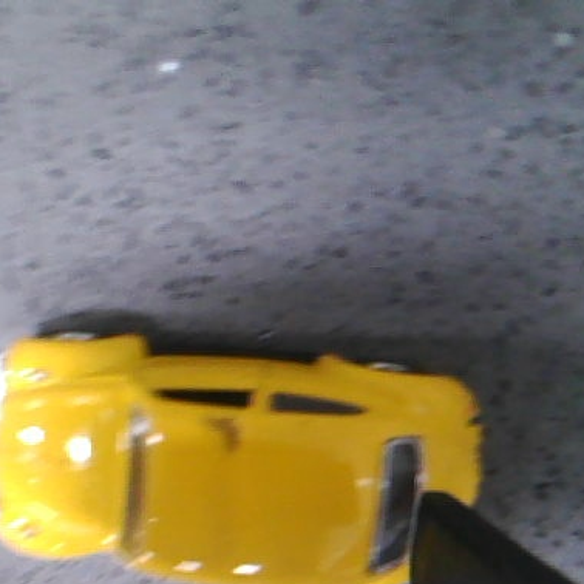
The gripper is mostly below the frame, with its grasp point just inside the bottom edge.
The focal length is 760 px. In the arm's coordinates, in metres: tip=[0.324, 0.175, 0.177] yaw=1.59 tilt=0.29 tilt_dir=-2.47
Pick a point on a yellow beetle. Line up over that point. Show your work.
Yellow beetle: at (221, 471)
Going straight down, the gripper lands at: (233, 507)
Error right in the image ≈ -0.003 m
Error up in the image ≈ 0.006 m
Image right, in the arm's axes = (cos(yaw), sin(yaw)) = (cos(1.59), sin(1.59)) = (-0.019, 1.000)
Image up, in the arm's axes = (-sin(yaw), cos(yaw)) = (-1.000, -0.019)
Move = error right × image right + error up × image up = -0.003 × (-0.019, 1.000) + 0.006 × (-1.000, -0.019) = (-0.006, -0.003) m
New position = tip + move = (0.324, 0.175) + (-0.006, -0.003) = (0.318, 0.172) m
Length of the move = √((-0.006)² + (-0.003)²) = 0.007 m
Lined up to begin with (within 0.02 m)? 0.007 < 0.02, so yes
